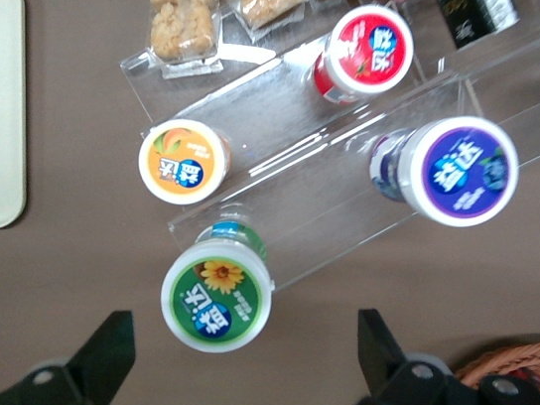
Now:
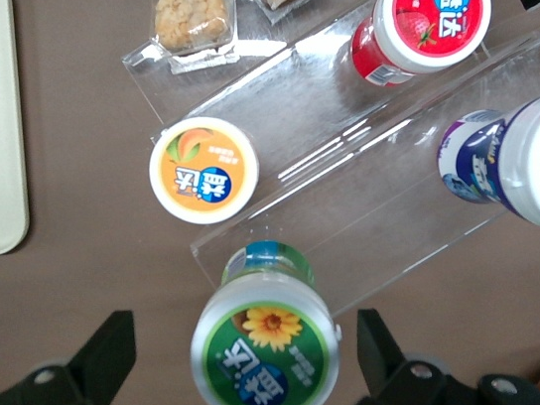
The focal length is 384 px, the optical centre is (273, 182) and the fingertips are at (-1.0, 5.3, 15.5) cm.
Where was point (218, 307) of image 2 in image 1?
[184, 259]
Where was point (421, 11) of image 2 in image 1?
[359, 49]
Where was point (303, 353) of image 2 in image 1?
[243, 296]
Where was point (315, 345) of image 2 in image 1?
[252, 291]
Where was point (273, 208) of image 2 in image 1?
[237, 196]
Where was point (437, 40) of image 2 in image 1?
[370, 72]
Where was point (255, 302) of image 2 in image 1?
[210, 256]
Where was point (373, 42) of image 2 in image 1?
[325, 69]
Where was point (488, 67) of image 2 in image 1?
[416, 94]
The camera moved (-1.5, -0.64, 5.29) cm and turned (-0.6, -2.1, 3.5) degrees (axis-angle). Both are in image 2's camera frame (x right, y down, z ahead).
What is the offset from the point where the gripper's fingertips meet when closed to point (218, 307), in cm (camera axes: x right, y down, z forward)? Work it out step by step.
Match in image 1: (184, 259)
Lens distortion: small
Without the rotation = (184, 259) rotated by (0.6, 2.1, -3.5) degrees = (204, 259)
Shift in y = 259 - 307 = -48 px
Pixels from centre = 259 - 182 = 77 px
Depth = (focal length * move down - pixels from centre * move ahead) / shift = (384 * (-0.64) - 77 * 5.29) / (-48) = (-245.76 - 407.33) / (-48) = -653.09 / (-48) = 13.6 cm
Right of the camera = (x - centre x) * depth / focal length = (218 - 273) * 13.6 / 384 = -1.9 cm
Down from the camera = (y - centre y) * depth / focal length = (307 - 182) * 13.6 / 384 = 4.4 cm
From the fingertips = (right, down, depth) - fingertips = (-1.9, 4.4, 13.6) - (-1.0, 5.3, 15.5) = (-0.9, -0.9, -1.9) cm
Between the fingers? maybe
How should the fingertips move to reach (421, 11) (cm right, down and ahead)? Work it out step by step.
Match in image 1: (359, 49)
Lens distortion: small
Without the rotation = (359, 49) rotated by (0.6, 2.1, -3.5) degrees = (366, 38)
Shift in x = 366 - 421 = -55 px
Pixels from centre = 366 - 273 = 93 px
Depth = (focal length * move right - pixels from centre * move ahead) / shift = (384 * (-1.5) - 93 * 5.29) / (-55) = (-576 - 491.97) / (-55) = -1067.97 / (-55) = 19.4 cm
Right of the camera = (x - centre x) * depth / focal length = (421 - 273) * 19.4 / 384 = 7.5 cm
Down from the camera = (y - centre y) * depth / focal length = (11 - 182) * 19.4 / 384 = -8.6 cm
From the fingertips = (right, down, depth) - fingertips = (7.5, -8.6, 19.4) - (-1.0, 5.3, 15.5) = (8.5, -13.9, 3.9) cm
Between the fingers? no
